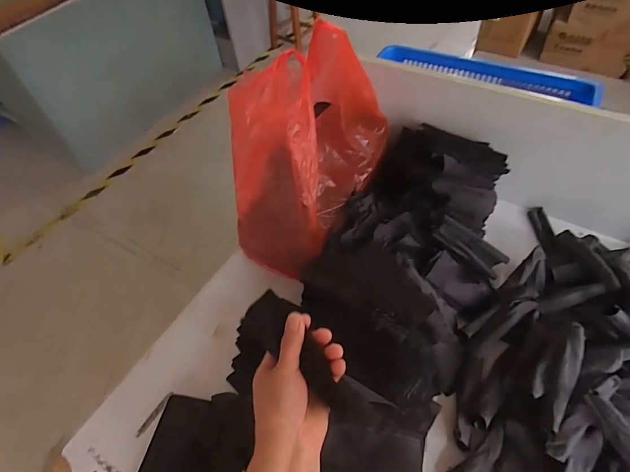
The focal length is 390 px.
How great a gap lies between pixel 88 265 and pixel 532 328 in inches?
78.19

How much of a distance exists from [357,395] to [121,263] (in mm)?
1778

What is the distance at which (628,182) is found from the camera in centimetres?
76.4

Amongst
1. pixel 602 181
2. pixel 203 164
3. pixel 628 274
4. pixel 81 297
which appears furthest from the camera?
pixel 203 164

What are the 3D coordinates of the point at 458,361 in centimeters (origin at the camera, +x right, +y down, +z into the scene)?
(23.8, 20.9, 64.2)

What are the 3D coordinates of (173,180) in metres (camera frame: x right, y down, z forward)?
(-0.796, -0.313, 2.179)

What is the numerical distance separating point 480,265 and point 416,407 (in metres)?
0.282

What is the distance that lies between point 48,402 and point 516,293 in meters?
2.148

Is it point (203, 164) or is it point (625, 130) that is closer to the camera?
point (625, 130)

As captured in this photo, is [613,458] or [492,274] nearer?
[613,458]

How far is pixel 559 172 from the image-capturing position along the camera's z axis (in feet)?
2.676

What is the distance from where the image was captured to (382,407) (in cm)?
51.2

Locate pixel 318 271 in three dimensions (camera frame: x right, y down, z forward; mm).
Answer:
(6, 59, 632)

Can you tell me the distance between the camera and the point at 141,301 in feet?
6.689

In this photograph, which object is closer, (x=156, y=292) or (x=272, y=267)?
(x=272, y=267)

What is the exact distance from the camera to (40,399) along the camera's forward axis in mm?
1856

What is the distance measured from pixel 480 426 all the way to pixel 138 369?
1.877ft

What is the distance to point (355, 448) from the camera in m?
0.471

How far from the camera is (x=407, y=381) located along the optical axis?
1.871 feet

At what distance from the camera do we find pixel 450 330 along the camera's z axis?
65.5cm

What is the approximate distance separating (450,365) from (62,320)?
6.624 feet

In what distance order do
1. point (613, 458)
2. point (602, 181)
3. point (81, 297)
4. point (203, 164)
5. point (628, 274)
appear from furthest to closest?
point (203, 164)
point (81, 297)
point (602, 181)
point (628, 274)
point (613, 458)

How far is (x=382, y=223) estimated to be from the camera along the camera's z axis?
68.7 cm
